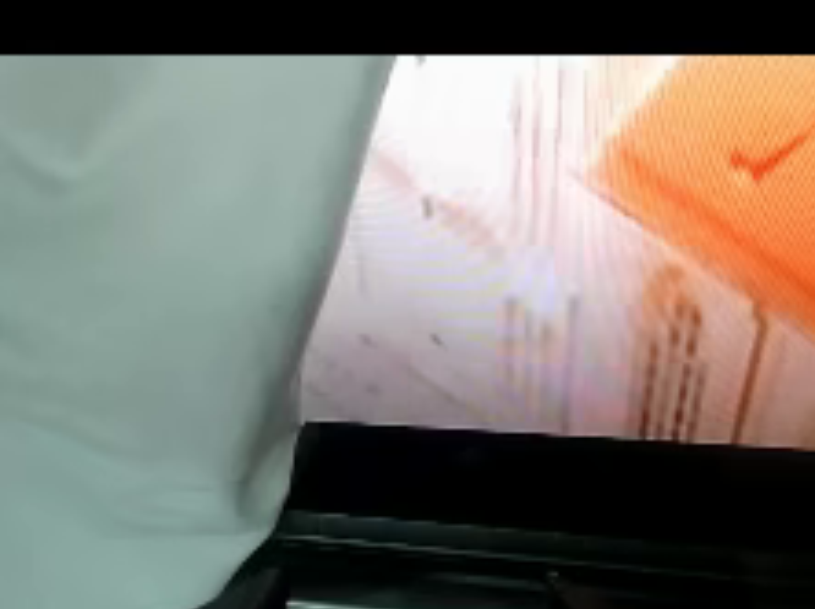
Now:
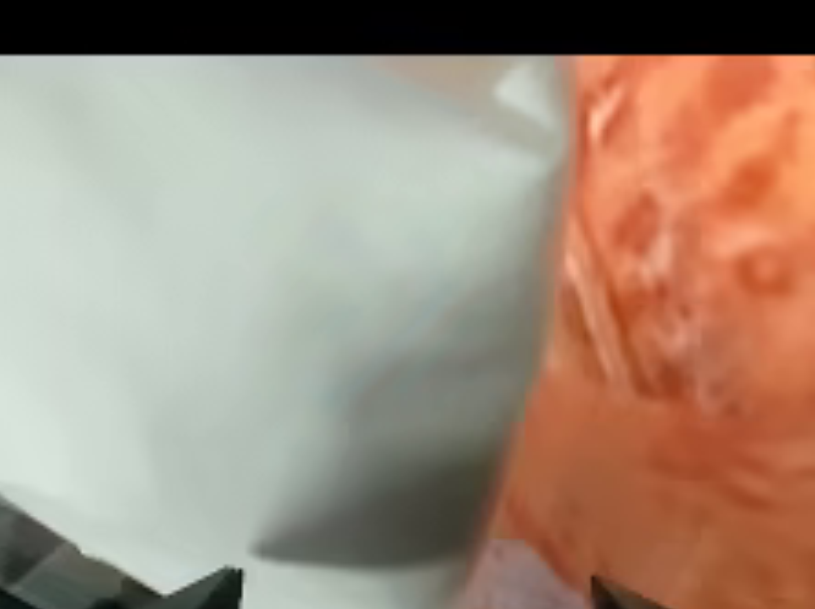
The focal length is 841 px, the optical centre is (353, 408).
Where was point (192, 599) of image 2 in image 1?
on the gripper
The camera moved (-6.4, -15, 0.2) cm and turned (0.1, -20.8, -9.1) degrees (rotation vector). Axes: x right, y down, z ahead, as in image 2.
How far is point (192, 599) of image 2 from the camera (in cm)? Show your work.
Match in image 1: it moves with the camera, so can't triangulate
Estimated depth: about 14.3 cm
